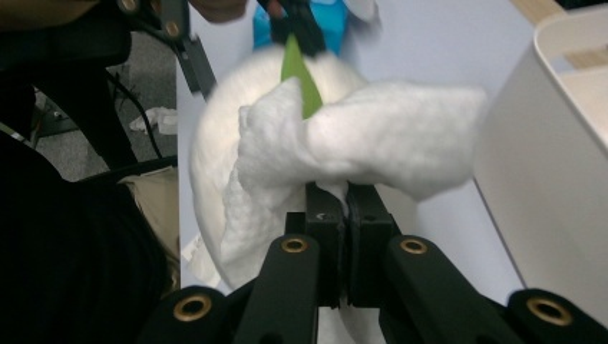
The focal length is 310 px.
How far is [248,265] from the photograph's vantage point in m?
0.106

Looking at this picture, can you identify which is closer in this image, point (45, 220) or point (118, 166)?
point (45, 220)

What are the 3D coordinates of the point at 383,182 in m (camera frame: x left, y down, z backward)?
(-0.023, 0.003, -0.092)

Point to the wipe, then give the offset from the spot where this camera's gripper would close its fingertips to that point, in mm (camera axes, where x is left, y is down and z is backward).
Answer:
[373, 144], offset (-10, -14, 30)

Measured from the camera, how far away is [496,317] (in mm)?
49

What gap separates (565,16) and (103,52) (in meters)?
0.494

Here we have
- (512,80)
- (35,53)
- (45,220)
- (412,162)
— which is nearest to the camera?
(412,162)

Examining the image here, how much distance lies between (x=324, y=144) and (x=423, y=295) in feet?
0.143

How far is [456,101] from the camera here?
8.2cm

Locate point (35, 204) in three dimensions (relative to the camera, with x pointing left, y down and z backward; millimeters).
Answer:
(300, 36, -345)

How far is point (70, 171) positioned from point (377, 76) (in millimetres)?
1254

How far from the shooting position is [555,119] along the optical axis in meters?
0.202

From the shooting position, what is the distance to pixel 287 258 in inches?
2.57

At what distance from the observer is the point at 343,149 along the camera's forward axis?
0.083m

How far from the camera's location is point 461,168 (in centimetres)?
8.7

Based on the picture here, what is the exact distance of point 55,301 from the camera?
316 millimetres

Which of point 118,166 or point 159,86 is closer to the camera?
point 118,166

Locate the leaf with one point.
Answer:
[301,79]

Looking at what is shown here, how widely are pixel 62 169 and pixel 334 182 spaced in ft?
4.700
